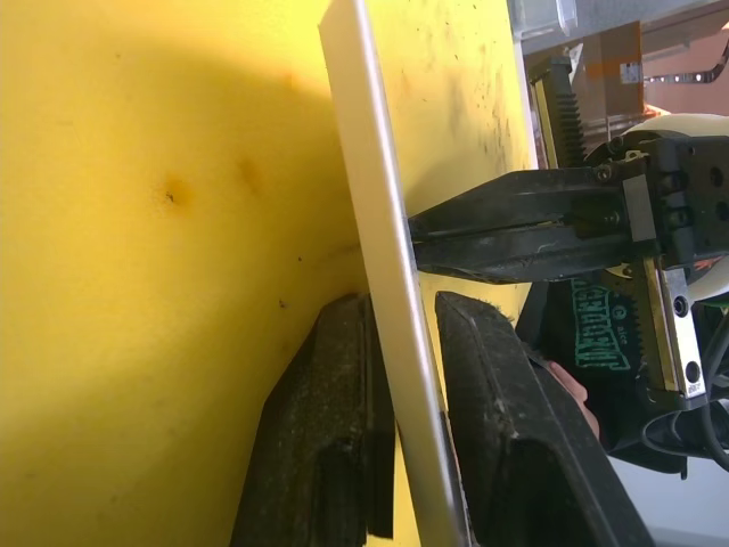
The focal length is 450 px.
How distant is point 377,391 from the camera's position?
6.6cm

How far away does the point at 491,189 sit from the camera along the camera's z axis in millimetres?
120

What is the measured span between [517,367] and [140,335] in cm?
5.3

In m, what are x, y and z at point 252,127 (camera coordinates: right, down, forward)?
(-0.021, -0.027, 0.079)

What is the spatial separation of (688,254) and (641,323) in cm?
2.9

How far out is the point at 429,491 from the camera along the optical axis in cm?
6.2

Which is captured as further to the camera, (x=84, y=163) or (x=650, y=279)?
(x=650, y=279)

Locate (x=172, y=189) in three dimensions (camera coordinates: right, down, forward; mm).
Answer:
(-29, -13, 66)

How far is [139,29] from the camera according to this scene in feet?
0.20

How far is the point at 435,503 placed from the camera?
0.06 m

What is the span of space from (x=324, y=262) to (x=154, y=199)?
0.04m

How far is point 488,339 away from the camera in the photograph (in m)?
0.07

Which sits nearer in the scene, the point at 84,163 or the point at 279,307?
the point at 84,163

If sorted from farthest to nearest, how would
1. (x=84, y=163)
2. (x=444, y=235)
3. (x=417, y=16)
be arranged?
1. (x=417, y=16)
2. (x=444, y=235)
3. (x=84, y=163)

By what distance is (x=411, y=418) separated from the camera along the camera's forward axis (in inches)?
2.40

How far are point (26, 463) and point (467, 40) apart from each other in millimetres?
225

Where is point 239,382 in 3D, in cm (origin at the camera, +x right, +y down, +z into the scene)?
(-2.0, 1.7, 7.0)

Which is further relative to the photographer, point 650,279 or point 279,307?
point 650,279

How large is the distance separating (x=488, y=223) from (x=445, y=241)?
1.2cm

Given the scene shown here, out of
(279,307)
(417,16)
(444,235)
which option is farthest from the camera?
(417,16)

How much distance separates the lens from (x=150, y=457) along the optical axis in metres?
0.06

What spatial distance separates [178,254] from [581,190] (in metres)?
0.11

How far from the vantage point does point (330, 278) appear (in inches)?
3.64
